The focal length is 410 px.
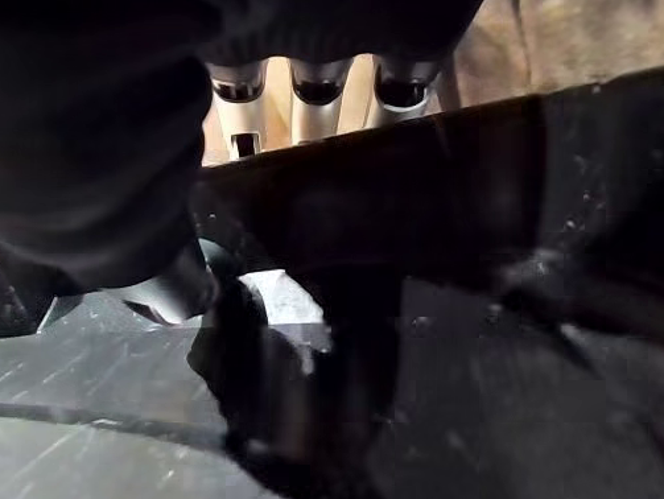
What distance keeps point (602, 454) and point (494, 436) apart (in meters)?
0.017

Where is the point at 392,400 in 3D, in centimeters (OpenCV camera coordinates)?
(1.2, 2.9, 8.2)

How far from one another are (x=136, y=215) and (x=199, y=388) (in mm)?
43

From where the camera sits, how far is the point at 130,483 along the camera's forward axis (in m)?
0.071

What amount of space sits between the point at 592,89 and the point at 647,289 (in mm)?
62

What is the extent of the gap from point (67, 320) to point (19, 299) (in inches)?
0.62

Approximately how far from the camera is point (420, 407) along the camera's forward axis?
0.081 meters

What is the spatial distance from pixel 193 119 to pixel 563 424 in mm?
82

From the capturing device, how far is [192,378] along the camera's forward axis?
0.303ft

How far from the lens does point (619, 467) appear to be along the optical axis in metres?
0.072

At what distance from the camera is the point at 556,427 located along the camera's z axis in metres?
0.077

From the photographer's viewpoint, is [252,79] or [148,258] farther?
[252,79]

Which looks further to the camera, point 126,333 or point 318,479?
point 126,333

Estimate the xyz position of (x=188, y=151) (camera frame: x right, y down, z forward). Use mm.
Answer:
(-24, -16, 67)

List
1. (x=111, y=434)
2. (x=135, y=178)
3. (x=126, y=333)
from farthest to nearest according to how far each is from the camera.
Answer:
1. (x=126, y=333)
2. (x=111, y=434)
3. (x=135, y=178)

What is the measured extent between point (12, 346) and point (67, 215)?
83mm

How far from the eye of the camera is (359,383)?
0.087 m

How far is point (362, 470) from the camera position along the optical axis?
0.072 meters

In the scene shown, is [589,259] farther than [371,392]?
Yes

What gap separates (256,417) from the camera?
82 mm

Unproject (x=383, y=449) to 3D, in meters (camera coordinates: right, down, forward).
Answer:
(0.009, 0.035, 0.075)

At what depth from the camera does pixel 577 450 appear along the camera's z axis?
0.074 metres

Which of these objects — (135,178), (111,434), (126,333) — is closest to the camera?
(135,178)
